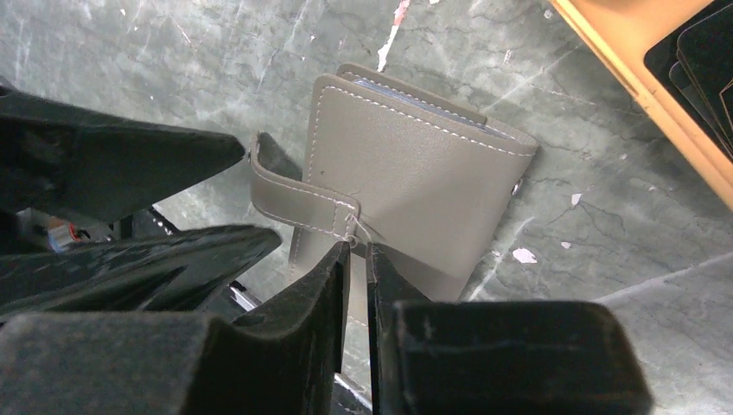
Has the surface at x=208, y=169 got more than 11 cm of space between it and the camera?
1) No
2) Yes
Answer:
2) Yes
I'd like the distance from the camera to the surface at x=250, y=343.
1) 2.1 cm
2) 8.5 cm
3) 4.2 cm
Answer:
3) 4.2 cm
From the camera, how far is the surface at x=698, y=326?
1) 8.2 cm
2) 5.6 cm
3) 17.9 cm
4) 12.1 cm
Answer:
4) 12.1 cm
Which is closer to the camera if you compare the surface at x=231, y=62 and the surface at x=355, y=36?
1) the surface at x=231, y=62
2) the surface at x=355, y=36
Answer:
2) the surface at x=355, y=36
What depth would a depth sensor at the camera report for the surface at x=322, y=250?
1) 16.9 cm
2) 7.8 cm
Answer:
1) 16.9 cm
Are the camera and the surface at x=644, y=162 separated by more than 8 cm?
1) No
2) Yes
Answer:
2) Yes
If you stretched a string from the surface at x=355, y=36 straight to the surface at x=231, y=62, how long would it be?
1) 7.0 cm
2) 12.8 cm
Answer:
1) 7.0 cm
